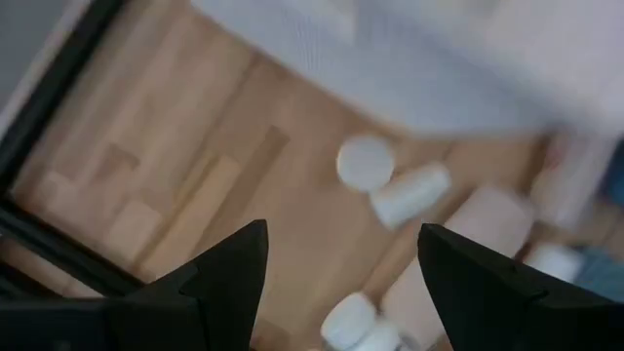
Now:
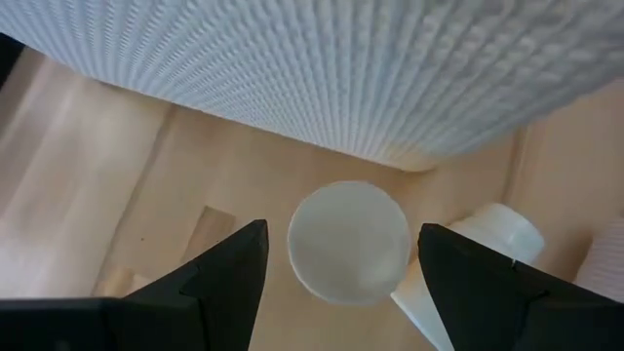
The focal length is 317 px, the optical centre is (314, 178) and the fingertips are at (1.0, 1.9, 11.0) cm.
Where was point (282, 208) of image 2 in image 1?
[323, 139]
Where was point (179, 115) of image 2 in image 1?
[260, 65]
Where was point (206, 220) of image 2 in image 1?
[270, 136]
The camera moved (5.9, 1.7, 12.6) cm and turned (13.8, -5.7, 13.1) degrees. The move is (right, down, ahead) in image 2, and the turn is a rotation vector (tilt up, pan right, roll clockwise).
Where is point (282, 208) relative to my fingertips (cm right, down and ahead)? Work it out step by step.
In image 1: (323, 139)
Lens distortion: small
Without the rotation = (323, 139) rotated by (-13.8, 5.7, -13.1) degrees = (354, 210)
Shift in x = 354 - 282 = 72 px
Pixels from centre = 354 - 314 = 40 px
Depth = (focal length * move right - pixels from centre * move ahead) / shift = (317 * 5.9 - 40 * 12.6) / 72 = (1870.3 - 504) / 72 = 1366.3 / 72 = 19.0 cm
Right of the camera = (x - centre x) * depth / focal length = (282 - 314) * 19.0 / 317 = -1.9 cm
Down from the camera = (y - centre y) * depth / focal length = (208 - 178) * 19.0 / 317 = 1.8 cm
Offset = (right, down, depth) - fingertips = (-1.9, 1.8, 19.0) - (1.0, 1.9, 11.0) = (-2.9, -0.1, 8.0) cm
If I closed now, would that point be between the fingertips? no
